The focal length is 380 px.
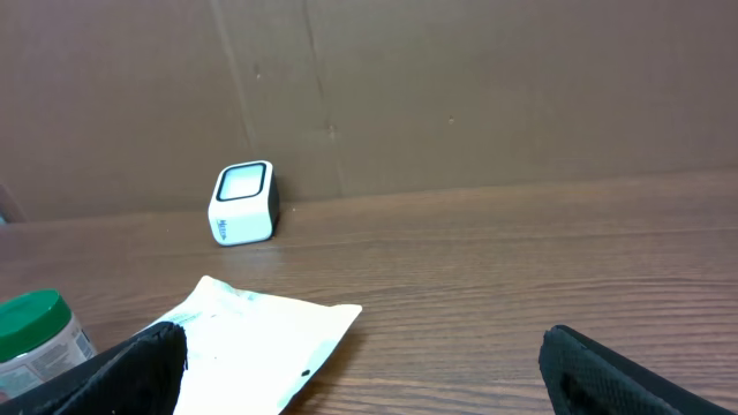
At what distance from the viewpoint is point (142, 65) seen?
622 millimetres

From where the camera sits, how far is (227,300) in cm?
39.5

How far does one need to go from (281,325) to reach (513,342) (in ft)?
0.668

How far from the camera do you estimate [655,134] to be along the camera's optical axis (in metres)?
0.527

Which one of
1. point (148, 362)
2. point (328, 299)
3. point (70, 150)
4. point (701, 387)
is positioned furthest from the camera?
point (70, 150)

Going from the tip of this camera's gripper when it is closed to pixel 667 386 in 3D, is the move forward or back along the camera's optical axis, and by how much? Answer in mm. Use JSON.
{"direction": "back", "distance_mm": 33}

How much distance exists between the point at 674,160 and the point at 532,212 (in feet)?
0.781

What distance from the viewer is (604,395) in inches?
2.80

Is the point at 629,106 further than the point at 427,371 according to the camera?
Yes

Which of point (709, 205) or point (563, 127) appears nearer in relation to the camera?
point (709, 205)

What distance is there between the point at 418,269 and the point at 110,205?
0.684 m

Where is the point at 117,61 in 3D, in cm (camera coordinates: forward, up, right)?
(62.8, 24.5, -42.2)

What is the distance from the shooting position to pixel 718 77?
485 mm

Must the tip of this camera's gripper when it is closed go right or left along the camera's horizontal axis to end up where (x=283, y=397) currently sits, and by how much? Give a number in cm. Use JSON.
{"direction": "left", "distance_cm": 5.8}

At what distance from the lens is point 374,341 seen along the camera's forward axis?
1.116ft

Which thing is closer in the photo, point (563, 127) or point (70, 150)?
point (563, 127)

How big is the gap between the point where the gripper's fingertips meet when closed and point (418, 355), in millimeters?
245

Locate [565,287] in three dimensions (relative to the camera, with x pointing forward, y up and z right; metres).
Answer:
(0.362, -0.080, 0.195)

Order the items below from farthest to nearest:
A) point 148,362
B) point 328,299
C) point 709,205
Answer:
1. point 709,205
2. point 328,299
3. point 148,362

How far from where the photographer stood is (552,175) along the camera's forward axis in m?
0.578

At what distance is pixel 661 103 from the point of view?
0.509m

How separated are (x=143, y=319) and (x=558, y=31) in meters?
0.633

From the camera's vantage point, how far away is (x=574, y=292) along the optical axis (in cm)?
35.5

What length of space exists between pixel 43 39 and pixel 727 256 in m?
1.003

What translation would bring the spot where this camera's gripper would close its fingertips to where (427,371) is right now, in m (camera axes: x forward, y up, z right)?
(0.206, -0.099, 0.050)

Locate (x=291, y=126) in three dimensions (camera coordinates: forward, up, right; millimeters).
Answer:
(621, 132, -124)

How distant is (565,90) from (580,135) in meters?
0.072
